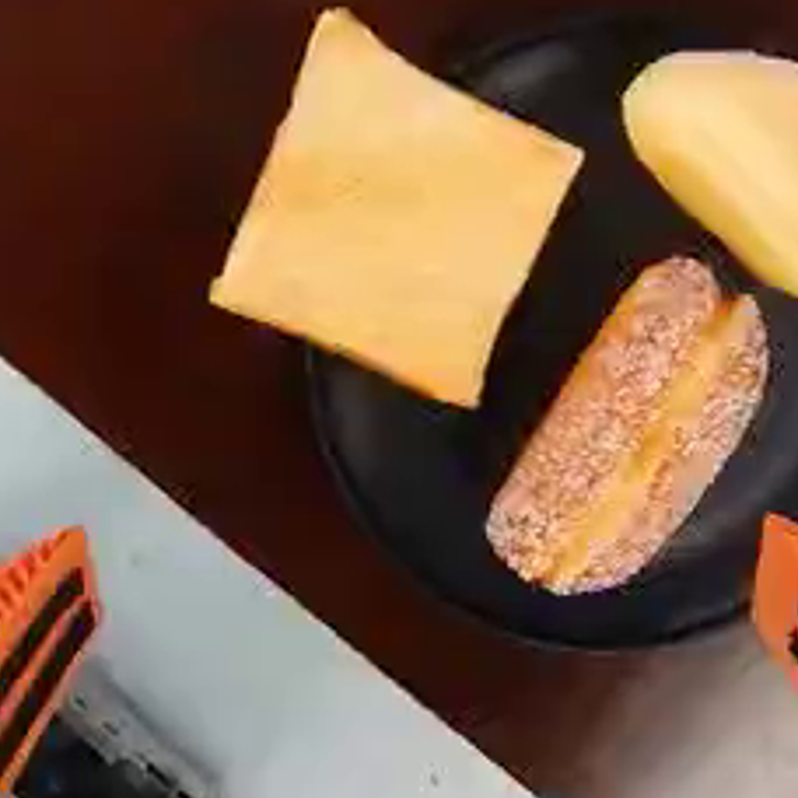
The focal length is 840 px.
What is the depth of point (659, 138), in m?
0.297
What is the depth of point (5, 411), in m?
0.985
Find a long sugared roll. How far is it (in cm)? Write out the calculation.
Location: (631, 428)
Edges: (539, 585), (729, 291)
Apparent size = √((729 − 539)² + (585 − 291)²) = 350 px
Physical size ≈ 13.0 cm
Depth = focal length × physical size / apparent size = 840 × 13.0 / 350 = 31.2 cm
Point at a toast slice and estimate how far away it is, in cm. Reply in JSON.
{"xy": [397, 215], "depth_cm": 30.6}
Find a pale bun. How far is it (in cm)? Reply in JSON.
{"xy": [764, 169], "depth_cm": 29.3}
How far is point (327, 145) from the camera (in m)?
0.296
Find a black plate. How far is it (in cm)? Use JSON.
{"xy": [411, 502], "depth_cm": 34.1}
